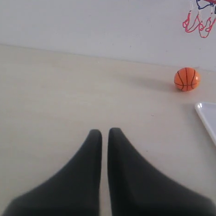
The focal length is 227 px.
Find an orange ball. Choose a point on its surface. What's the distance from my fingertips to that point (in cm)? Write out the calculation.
Where the fingertips would meet: at (108, 155), depth ≈ 12.0 cm
Orange ball: at (187, 79), depth ≈ 56.1 cm
Forward = object depth - fingertip depth = 56.1 - 12.0 = 44.1 cm
Right of the fingertips ≈ 20.1 cm
Down from the fingertips ≈ -6.9 cm
Straight-line distance = √(forward² + right² + down²) = √(44.1² + 20.1² + (-6.9)²) = 49.0 cm
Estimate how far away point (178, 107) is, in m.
0.518
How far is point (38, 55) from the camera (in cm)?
65.6
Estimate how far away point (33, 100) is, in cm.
45.8
